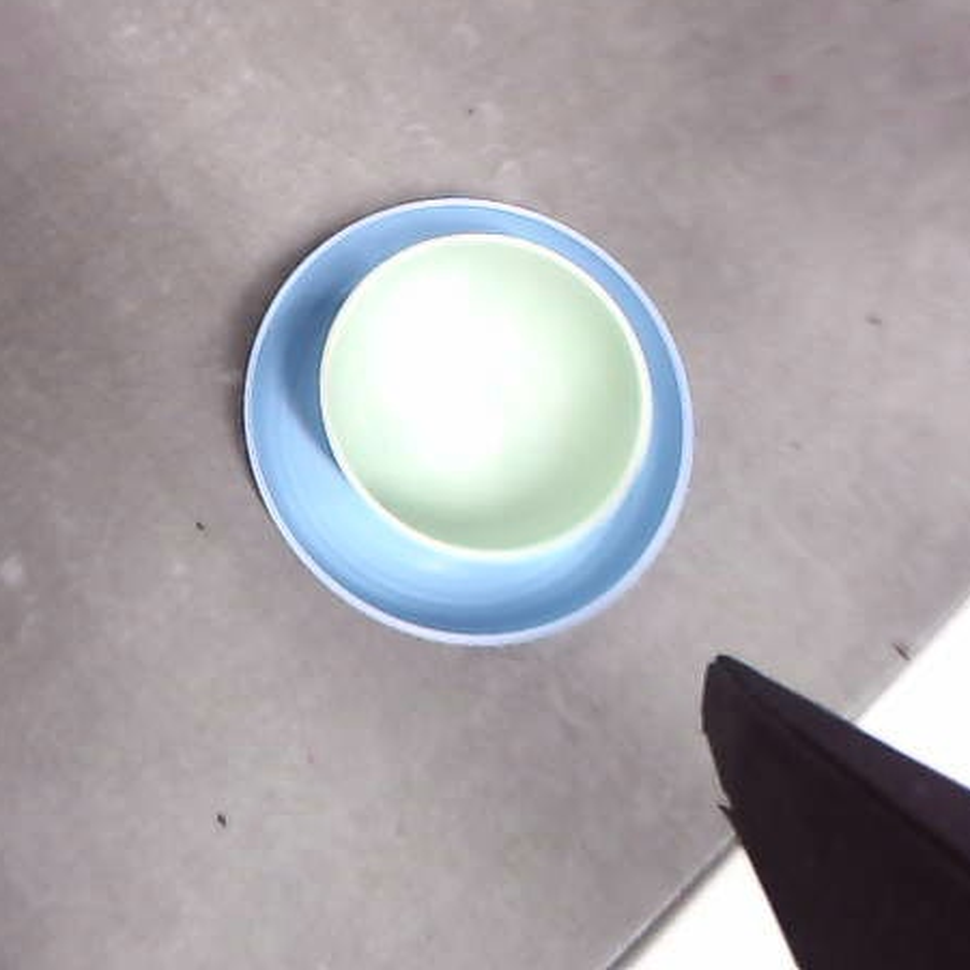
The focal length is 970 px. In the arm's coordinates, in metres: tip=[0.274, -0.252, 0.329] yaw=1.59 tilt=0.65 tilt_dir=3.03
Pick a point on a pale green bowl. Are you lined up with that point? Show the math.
Pale green bowl: at (487, 388)
Going straight down, the gripper lands at: (281, 724)
Gap right in the image ~ 0.093 m
Gap up in the image ~ 0.150 m
Image right, in the arm's axes = (cos(yaw), sin(yaw)) = (cos(1.59), sin(1.59)) = (-0.019, 1.000)
Image up, in the arm's axes = (-sin(yaw), cos(yaw)) = (-1.000, -0.019)
Move = gap right * image right + gap up * image up = 0.093 * (-0.019, 1.000) + 0.150 * (-1.000, -0.019) = (-0.152, 0.090) m
Goal = tip + move = (0.274, -0.252) + (-0.152, 0.090) = (0.122, -0.162) m
Distance to move = sqrt((-0.152)**2 + 0.090**2) = 0.177 m
Lined up (within 0.02 m)? 0.177 >= 0.02, so no
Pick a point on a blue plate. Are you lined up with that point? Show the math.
Blue plate: at (439, 594)
Going straight down, the gripper lands at: (281, 724)
Gap right in the image ~ 0.068 m
Gap up in the image ~ 0.054 m
Image right, in the arm's axes = (cos(yaw), sin(yaw)) = (cos(1.59), sin(1.59)) = (-0.019, 1.000)
Image up, in the arm's axes = (-sin(yaw), cos(yaw)) = (-1.000, -0.019)
Move = gap right * image right + gap up * image up = 0.068 * (-0.019, 1.000) + 0.054 * (-1.000, -0.019) = (-0.055, 0.067) m
Goal = tip + move = (0.274, -0.252) + (-0.055, 0.067) = (0.219, -0.185) m
Distance to move = sqrt((-0.055)**2 + 0.067**2) = 0.087 m
Lined up (within 0.02 m)? 0.087 >= 0.02, so no
